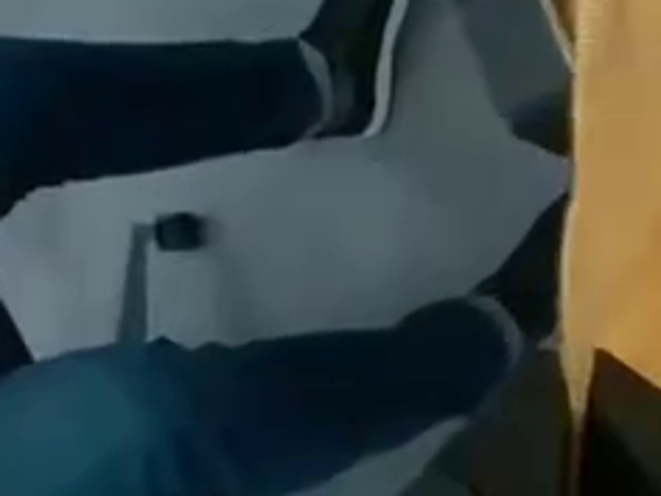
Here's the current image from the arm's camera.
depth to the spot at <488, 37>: 0.24 m
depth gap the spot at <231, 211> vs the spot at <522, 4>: 1.11 m
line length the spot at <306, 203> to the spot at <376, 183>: 0.12 m
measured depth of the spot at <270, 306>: 1.30 m
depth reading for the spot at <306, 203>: 1.27 m
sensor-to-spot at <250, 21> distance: 1.32 m
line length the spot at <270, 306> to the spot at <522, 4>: 1.08 m
